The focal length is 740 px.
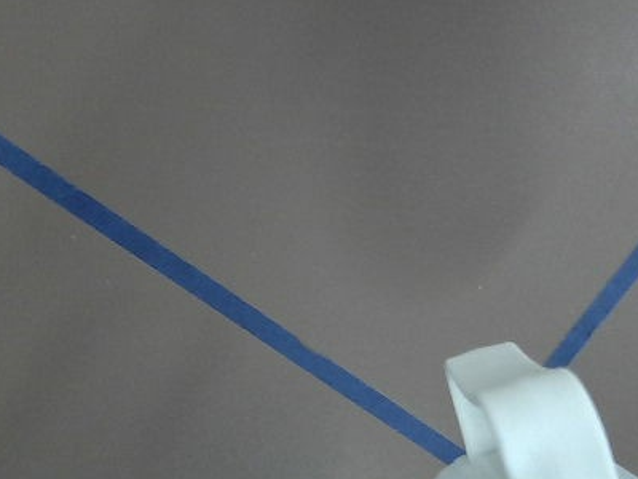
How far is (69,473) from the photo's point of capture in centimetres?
31.3

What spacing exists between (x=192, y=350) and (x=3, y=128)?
11.0 cm

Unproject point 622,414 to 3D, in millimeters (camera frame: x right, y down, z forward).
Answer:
(138, 79, 324)

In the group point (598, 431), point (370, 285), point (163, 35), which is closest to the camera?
point (598, 431)

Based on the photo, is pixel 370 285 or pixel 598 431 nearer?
pixel 598 431

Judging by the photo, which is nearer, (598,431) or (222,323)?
(598,431)

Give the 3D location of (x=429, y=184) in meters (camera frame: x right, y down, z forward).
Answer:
(0.045, -0.022, 0.302)

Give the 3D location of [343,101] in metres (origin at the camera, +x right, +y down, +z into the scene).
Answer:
(0.010, -0.054, 0.295)

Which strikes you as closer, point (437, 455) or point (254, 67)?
point (254, 67)

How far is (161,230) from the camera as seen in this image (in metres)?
0.30

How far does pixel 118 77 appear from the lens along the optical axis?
0.29 meters

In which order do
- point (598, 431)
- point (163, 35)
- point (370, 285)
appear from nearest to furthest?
point (598, 431) < point (163, 35) < point (370, 285)

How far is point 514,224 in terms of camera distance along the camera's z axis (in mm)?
307

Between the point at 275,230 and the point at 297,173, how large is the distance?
2.5 centimetres

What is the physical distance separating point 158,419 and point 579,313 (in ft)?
0.61

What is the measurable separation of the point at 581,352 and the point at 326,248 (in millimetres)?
122

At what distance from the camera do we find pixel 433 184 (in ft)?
0.99

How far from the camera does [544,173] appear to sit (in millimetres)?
304

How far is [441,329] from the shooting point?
31.3 centimetres

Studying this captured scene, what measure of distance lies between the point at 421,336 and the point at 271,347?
2.51 inches

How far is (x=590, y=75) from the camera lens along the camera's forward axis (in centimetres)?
29.8

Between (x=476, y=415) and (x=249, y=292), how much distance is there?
170 mm

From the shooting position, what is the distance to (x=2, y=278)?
0.30 meters
